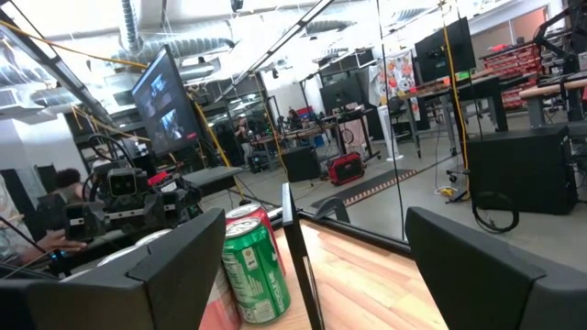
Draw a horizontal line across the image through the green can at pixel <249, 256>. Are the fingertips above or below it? above
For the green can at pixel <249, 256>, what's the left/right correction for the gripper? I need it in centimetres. left: 5.8
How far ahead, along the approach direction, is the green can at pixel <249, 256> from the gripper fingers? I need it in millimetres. 188
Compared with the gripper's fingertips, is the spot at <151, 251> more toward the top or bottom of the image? bottom
